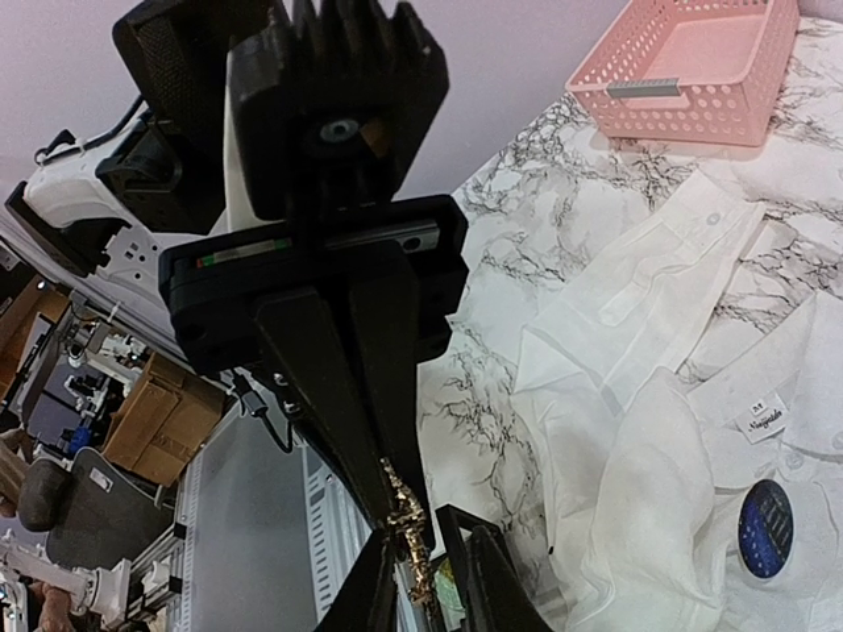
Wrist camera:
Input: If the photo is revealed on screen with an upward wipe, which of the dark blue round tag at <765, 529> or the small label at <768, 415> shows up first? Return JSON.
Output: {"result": "the dark blue round tag"}
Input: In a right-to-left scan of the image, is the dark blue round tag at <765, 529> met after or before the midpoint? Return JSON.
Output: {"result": "before"}
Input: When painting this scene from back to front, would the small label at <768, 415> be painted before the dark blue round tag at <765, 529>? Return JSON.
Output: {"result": "yes"}
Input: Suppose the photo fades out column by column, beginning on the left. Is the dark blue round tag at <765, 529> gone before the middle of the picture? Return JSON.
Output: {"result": "no"}
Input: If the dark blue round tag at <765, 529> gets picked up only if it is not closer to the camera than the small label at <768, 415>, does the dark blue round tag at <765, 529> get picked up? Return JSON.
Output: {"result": "no"}
